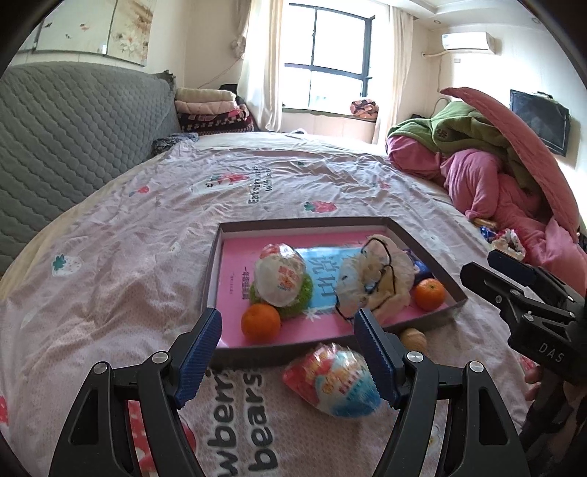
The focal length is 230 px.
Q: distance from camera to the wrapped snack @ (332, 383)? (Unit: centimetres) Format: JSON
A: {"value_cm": 13.3}
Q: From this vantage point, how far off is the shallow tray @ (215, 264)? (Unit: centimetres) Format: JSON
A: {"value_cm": 28.4}
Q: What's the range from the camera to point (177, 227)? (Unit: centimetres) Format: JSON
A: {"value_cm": 36.4}
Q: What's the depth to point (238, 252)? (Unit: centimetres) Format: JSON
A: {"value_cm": 32.8}
